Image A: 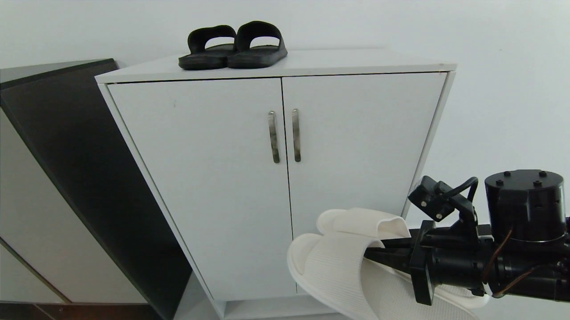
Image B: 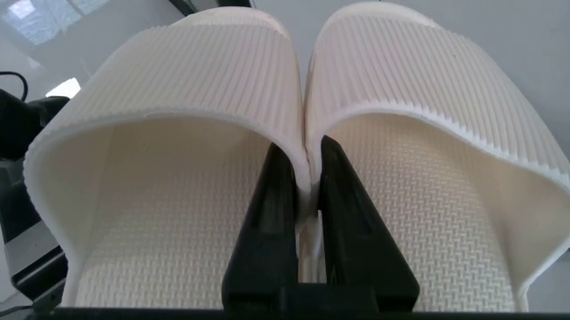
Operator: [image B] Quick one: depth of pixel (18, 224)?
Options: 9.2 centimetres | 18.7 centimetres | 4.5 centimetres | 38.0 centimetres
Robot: 38.0 centimetres
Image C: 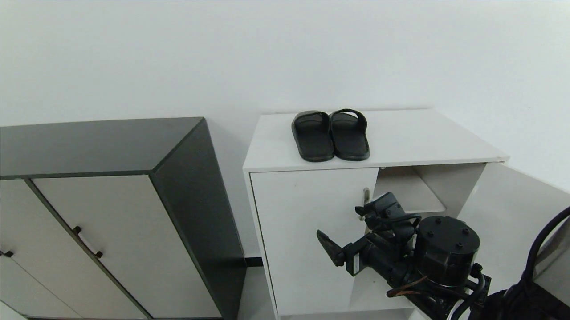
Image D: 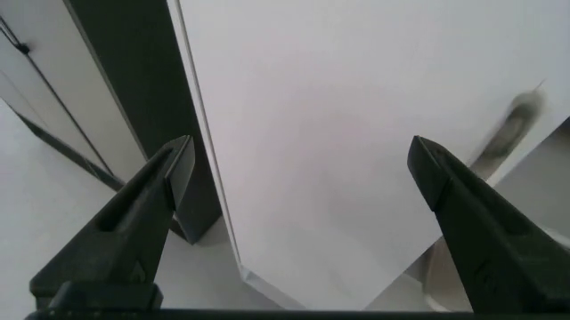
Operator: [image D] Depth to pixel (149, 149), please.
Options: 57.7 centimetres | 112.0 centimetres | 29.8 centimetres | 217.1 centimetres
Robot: 57.7 centimetres
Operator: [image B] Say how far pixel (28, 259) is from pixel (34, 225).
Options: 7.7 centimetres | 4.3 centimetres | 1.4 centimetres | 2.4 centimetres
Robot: 4.3 centimetres
